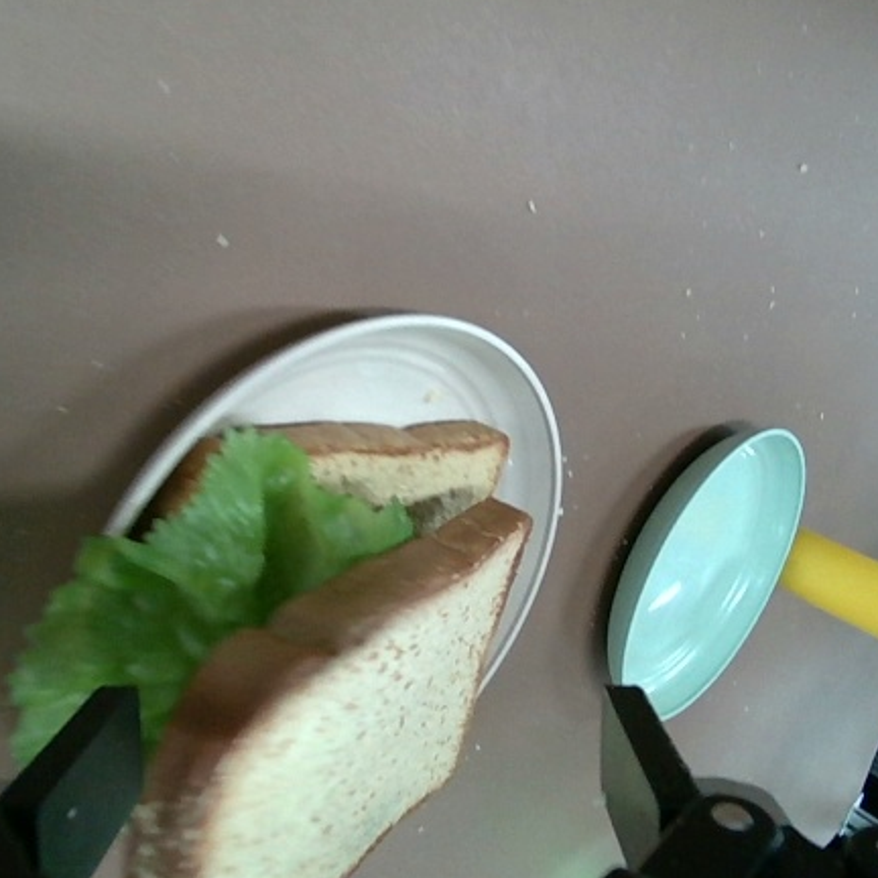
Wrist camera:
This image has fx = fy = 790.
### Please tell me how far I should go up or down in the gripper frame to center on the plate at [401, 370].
Up 6.4cm

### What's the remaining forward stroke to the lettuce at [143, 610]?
Approx. 3.4cm

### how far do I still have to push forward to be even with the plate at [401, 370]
Approx. 11.9cm

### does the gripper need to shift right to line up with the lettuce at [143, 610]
No

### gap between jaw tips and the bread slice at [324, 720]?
Approx. 1.3cm

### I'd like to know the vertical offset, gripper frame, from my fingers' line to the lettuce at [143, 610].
Up 0.7cm

